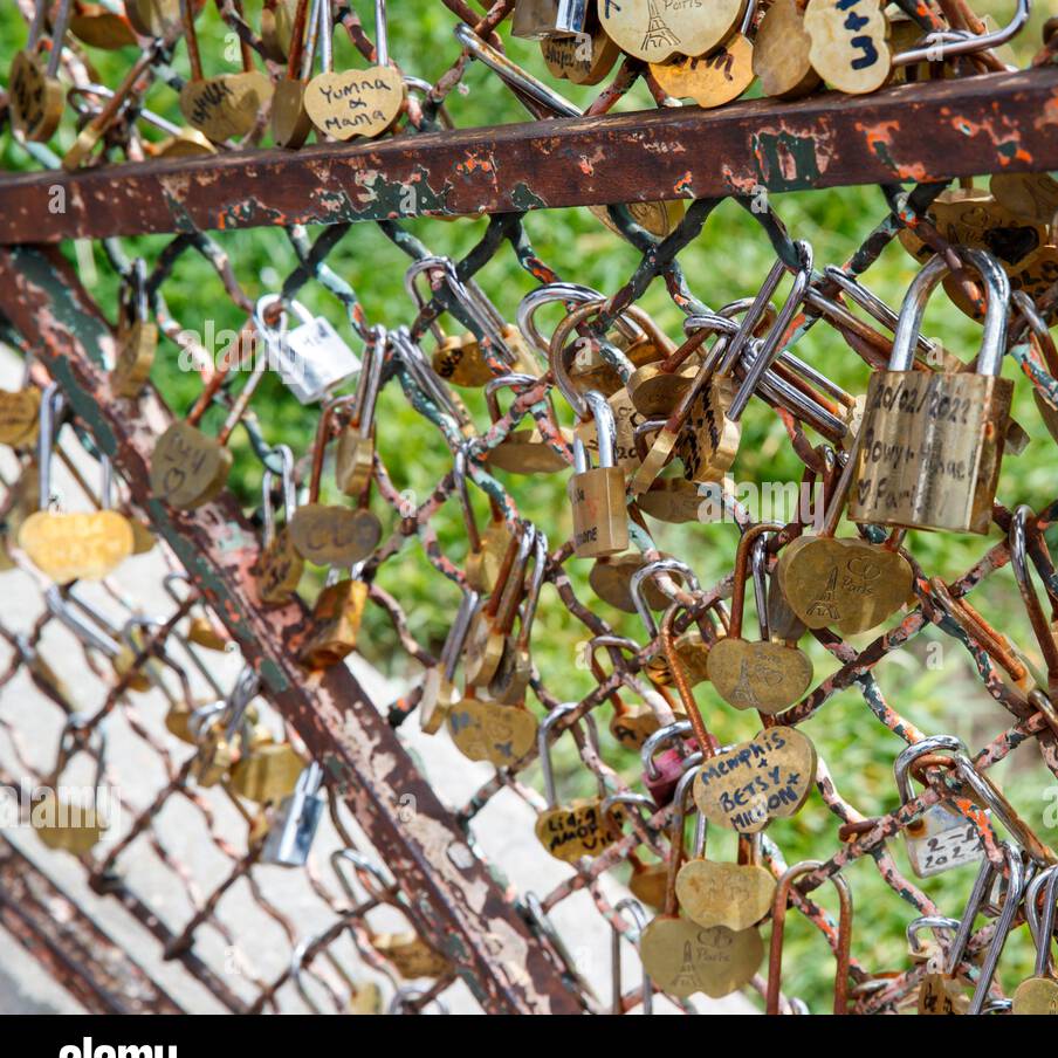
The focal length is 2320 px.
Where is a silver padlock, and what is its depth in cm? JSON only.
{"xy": [938, 821], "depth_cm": 79.2}
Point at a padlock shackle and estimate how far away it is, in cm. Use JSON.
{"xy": [771, 334], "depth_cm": 70.5}
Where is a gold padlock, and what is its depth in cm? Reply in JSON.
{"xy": [936, 424], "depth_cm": 65.7}
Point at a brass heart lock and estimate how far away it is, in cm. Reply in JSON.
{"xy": [762, 658], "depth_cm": 75.4}
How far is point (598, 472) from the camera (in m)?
0.753
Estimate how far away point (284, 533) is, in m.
0.928
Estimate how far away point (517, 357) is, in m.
0.820
